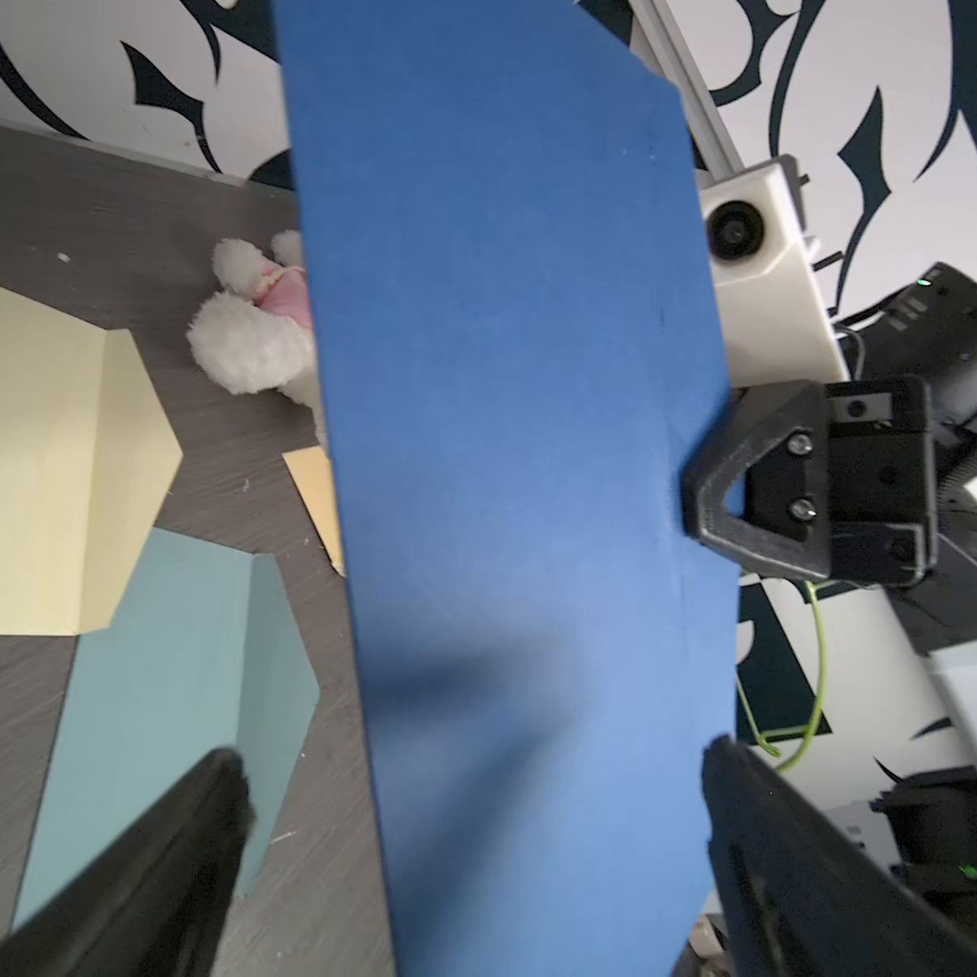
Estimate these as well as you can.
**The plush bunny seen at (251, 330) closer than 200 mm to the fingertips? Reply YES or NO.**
NO

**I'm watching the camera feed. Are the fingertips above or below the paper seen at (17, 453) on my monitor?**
below

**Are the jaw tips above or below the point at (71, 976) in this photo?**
above

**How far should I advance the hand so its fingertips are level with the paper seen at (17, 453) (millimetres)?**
249 mm

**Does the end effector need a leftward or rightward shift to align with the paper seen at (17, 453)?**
left

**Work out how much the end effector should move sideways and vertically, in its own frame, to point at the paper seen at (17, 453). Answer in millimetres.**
285 mm left, 58 mm down

